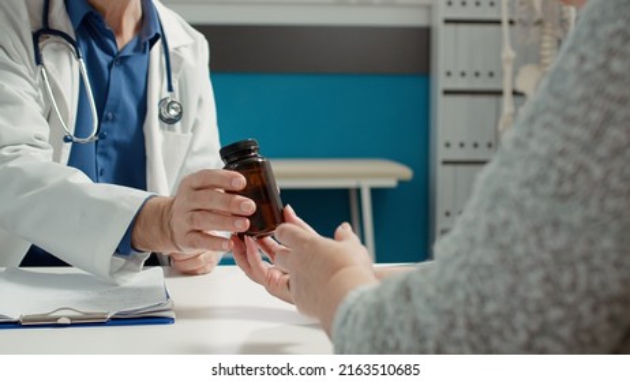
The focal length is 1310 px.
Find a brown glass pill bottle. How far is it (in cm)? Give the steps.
Position in the image: (255, 184)
Opposite edges: (239, 141), (272, 233)
Size in the image = √((272 − 239)² + (233 − 141)²) = 98 px
Physical size ≈ 10.4 cm
Distance from the camera = focal length × physical size ÷ size in the image = 1310 × 10.4 ÷ 98 = 139.0 cm
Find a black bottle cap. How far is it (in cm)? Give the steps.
Position in the image: (239, 149)
Opposite edges: (220, 154), (257, 143)
Size in the image = √((257 − 220)² + (154 − 143)²) = 39 px
Physical size ≈ 4.0 cm
Distance from the camera = focal length × physical size ÷ size in the image = 1310 × 4.0 ÷ 39 = 134.4 cm
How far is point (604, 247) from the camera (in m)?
0.91
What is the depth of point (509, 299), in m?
0.94
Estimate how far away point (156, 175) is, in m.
1.80
